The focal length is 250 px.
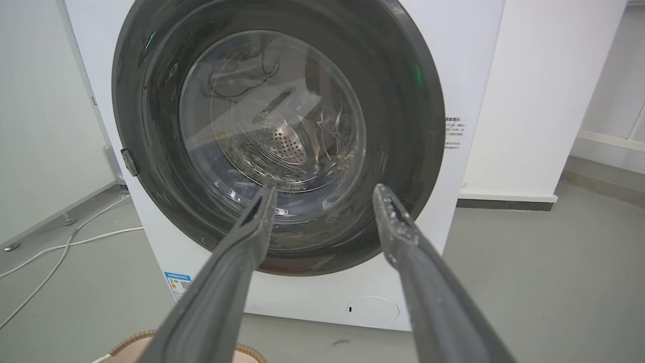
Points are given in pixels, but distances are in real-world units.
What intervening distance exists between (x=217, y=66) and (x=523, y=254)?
983 mm

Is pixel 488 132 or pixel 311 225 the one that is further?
pixel 488 132

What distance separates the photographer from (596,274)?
684 mm

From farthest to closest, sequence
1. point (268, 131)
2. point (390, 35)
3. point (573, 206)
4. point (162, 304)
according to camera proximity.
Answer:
point (573, 206), point (162, 304), point (268, 131), point (390, 35)

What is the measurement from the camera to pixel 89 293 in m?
0.72

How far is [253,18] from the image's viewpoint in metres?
0.30

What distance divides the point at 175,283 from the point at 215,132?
0.44 meters

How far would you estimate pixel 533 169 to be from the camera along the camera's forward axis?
0.82 metres

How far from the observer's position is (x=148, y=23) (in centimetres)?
30.6

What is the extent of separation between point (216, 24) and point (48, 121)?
100.6cm

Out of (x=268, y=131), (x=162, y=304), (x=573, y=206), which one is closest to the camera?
(x=268, y=131)

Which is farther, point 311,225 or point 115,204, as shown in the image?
point 115,204

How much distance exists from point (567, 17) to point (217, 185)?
0.96m

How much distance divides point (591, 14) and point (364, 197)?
0.82 meters

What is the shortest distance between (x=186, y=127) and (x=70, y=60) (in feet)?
3.10

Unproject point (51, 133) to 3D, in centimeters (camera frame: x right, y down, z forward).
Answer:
(-98.5, -16.8, 86.5)

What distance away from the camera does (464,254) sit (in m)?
0.79

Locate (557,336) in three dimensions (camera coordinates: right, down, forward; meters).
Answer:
(0.559, 0.372, 0.559)

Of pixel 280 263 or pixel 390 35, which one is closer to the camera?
pixel 390 35

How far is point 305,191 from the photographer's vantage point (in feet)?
1.48

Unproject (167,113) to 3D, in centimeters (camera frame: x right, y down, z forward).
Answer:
(-23.8, -10.1, 38.0)

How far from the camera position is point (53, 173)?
35.17 inches

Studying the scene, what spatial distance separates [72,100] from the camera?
0.92 meters
